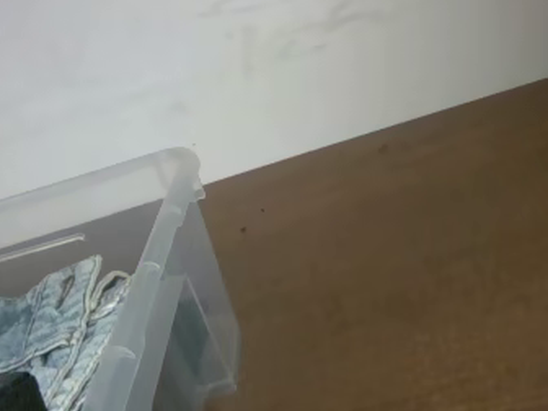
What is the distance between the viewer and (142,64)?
579 millimetres

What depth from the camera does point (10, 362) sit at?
0.925 ft

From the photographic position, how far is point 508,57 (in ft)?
1.98

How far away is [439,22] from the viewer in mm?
580

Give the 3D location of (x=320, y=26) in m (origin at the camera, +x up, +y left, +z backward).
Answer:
(0.194, -0.051, -0.574)

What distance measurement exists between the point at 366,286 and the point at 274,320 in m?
0.07

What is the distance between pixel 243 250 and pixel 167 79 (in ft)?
0.74

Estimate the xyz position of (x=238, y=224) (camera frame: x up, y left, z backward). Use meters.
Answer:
(-0.019, 0.034, -0.528)

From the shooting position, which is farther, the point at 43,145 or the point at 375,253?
the point at 43,145

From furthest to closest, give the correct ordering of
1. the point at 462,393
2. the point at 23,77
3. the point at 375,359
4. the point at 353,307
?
the point at 23,77 → the point at 353,307 → the point at 375,359 → the point at 462,393

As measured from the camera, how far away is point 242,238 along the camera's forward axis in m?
0.50

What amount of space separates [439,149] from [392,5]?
16.7 cm

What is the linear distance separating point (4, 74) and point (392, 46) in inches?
16.64

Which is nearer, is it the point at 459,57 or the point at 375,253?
the point at 375,253

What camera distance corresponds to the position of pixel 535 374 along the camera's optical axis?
280mm

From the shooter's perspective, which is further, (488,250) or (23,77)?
(23,77)

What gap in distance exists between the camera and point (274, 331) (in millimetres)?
374

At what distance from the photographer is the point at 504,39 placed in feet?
1.95

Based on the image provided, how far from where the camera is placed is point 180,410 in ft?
0.92

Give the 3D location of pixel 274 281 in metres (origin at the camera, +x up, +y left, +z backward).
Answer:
(-0.061, -0.001, -0.427)

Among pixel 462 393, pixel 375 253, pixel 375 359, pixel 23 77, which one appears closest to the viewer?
pixel 462 393

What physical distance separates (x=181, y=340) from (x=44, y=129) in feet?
1.35
